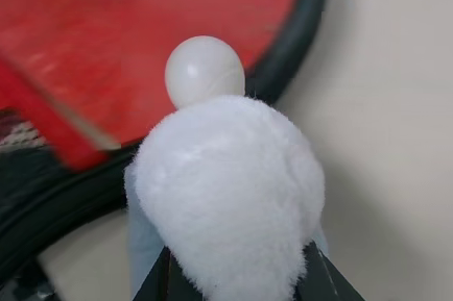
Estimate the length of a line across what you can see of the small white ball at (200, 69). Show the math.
True size ≈ 1.8 cm
Edge pixels: (165, 77), (240, 61)
Size in pixels = √((240 - 165)² + (77 - 61)²) = 77 px
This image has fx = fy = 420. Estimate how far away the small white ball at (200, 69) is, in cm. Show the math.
Depth = focal length · true size / size in pixels = 420 · 1.8 / 77 = 9.8 cm
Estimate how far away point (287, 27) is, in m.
0.16
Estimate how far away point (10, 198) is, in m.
0.15
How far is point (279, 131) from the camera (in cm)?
7.8
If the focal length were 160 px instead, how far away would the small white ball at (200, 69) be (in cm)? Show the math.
Depth = focal length · true size / size in pixels = 160 · 1.8 / 77 = 3.7 cm
